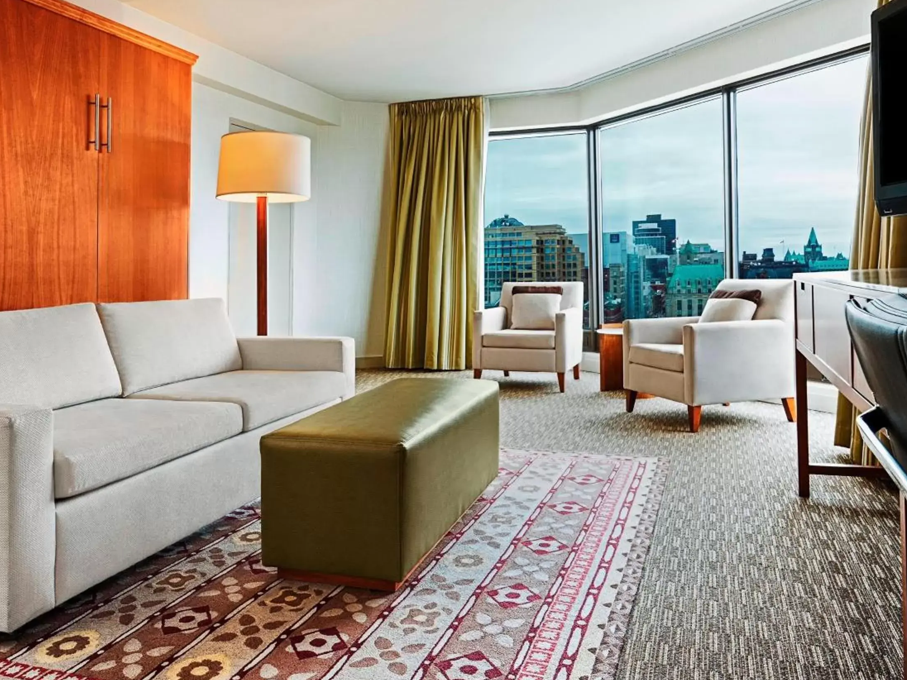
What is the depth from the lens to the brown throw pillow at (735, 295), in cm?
459.0
